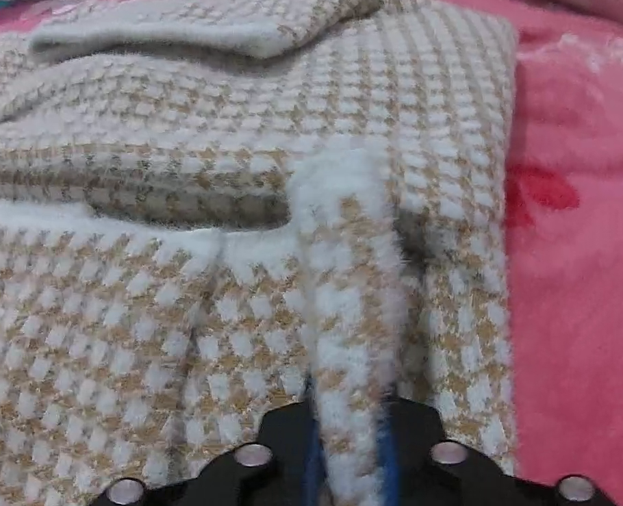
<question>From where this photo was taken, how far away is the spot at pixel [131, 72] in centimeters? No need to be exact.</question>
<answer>19</answer>
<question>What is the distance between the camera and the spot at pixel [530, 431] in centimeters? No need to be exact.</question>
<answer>12</answer>
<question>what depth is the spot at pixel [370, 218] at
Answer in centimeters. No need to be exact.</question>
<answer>12</answer>
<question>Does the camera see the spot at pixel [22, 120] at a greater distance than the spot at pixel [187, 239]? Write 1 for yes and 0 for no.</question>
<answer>1</answer>
